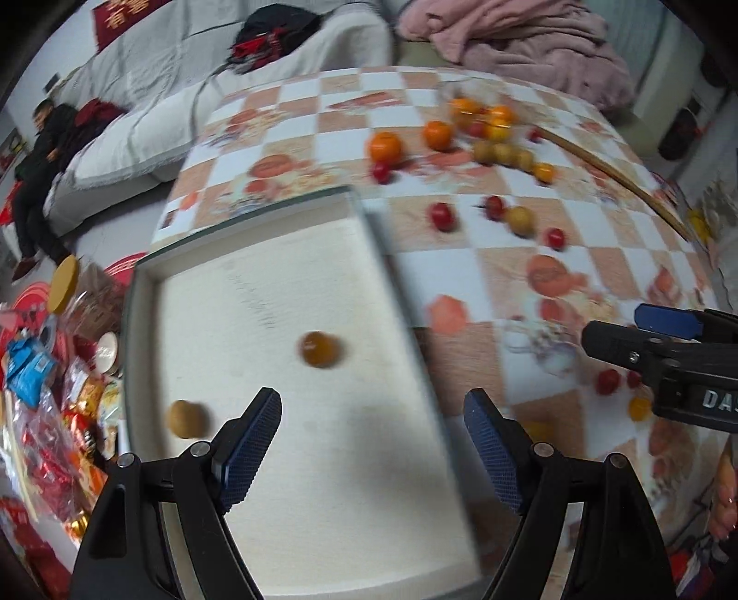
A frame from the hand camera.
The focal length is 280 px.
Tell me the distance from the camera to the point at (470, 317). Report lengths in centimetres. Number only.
19.7

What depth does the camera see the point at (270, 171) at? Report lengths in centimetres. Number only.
26.4

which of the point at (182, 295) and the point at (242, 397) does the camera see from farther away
point at (182, 295)

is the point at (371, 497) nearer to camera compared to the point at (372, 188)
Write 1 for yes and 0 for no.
1

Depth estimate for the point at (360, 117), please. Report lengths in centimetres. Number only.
29.8

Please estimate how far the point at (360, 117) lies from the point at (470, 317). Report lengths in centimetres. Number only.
28.5

